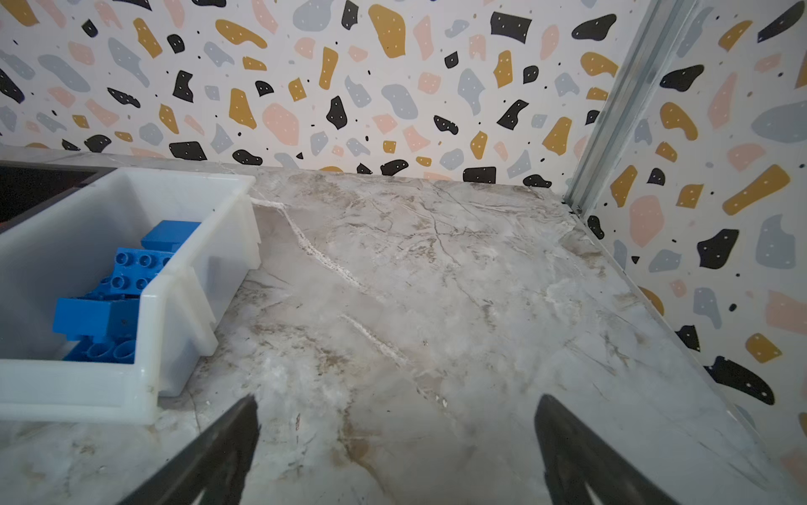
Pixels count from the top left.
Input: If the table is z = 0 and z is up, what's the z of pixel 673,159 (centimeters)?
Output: 9.2 centimeters
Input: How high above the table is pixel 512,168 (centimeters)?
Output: 2.0 centimeters
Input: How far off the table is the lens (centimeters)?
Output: 19.8 centimeters
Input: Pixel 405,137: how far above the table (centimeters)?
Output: 5.3 centimeters
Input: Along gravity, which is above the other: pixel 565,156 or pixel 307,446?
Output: Pixel 565,156
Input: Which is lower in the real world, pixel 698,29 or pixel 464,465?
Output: Pixel 464,465
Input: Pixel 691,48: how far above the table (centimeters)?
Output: 19.4 centimeters
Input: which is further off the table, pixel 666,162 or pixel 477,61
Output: Pixel 477,61
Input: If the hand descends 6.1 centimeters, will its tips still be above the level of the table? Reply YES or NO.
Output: YES
